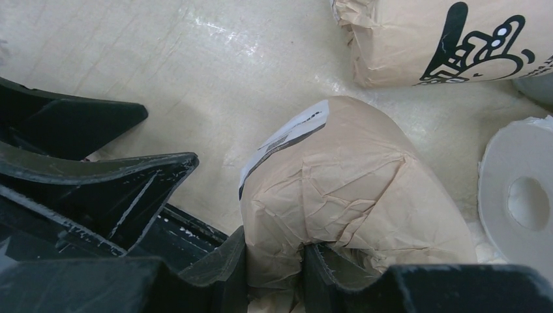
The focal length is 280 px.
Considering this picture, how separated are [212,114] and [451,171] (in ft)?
0.71

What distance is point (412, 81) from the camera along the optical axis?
0.567ft

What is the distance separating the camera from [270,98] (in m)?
0.25

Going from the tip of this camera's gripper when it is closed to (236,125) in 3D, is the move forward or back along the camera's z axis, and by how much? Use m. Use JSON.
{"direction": "forward", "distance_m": 0.108}

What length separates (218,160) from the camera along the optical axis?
0.862ft

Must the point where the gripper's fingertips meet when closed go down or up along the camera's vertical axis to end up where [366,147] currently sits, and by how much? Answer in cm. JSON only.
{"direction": "up", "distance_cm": 4.1}

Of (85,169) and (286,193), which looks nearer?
(286,193)

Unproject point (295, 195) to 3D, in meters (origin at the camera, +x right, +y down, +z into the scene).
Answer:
(0.006, 0.015, 0.116)

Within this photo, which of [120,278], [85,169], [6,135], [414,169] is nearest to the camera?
[120,278]

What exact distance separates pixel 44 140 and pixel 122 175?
0.10 meters

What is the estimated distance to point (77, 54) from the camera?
0.26 m

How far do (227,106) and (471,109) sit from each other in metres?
0.20

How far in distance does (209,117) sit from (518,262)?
0.27 meters

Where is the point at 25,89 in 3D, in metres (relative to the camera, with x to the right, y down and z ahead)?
(-0.177, -0.049, 0.193)

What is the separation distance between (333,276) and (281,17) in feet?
0.71

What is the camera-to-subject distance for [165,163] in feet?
0.62

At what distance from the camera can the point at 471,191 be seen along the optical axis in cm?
24.4

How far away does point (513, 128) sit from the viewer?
192 mm

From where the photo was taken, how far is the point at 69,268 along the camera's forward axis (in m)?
0.03

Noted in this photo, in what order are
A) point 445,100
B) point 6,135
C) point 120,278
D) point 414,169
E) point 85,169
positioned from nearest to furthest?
1. point 120,278
2. point 414,169
3. point 85,169
4. point 6,135
5. point 445,100

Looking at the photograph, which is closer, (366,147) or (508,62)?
(366,147)

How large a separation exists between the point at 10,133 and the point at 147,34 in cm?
12.6

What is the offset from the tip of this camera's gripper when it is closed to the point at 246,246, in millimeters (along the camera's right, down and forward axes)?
(-12, -2, -35)

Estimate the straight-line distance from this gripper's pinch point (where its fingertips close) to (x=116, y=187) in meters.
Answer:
0.10

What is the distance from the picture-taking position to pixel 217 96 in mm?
250

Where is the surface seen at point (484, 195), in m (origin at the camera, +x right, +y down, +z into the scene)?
(0.170, 0.030, 0.235)

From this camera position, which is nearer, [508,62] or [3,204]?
[3,204]
